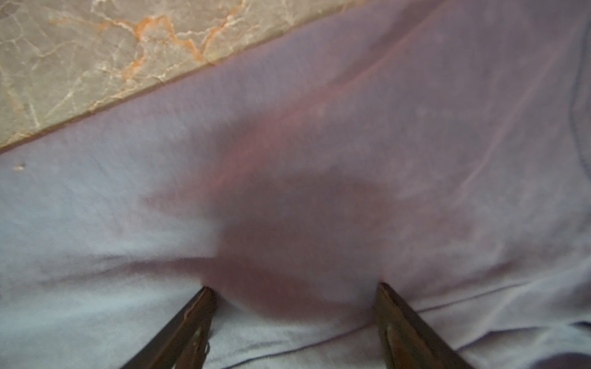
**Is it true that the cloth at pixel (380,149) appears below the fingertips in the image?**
No.

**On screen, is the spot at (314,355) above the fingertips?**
No.

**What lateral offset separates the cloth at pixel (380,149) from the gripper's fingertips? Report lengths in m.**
Right 0.040 metres.

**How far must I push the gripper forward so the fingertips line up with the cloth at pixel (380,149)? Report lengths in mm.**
Roughly 24 millimetres.

